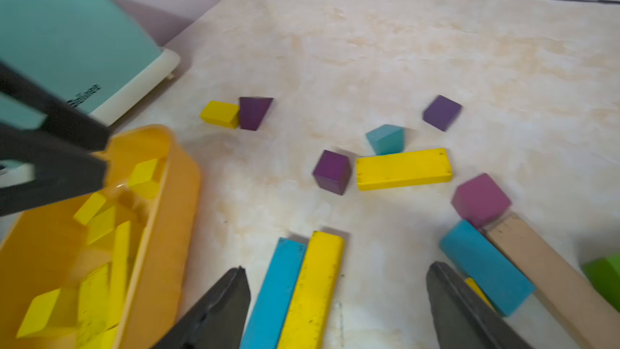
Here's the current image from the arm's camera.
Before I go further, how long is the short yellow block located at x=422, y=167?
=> Measured end to end, the short yellow block located at x=422, y=167 is approximately 9.1 cm.
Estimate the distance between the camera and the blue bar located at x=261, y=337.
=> The blue bar located at x=261, y=337 has a depth from the camera of 18.8 cm.
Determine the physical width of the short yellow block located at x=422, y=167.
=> A grasp on the short yellow block located at x=422, y=167 requires a jaw opening of about 3.2 cm.
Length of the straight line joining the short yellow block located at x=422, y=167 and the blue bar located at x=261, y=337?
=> The distance separating the short yellow block located at x=422, y=167 and the blue bar located at x=261, y=337 is roughly 19.2 cm.
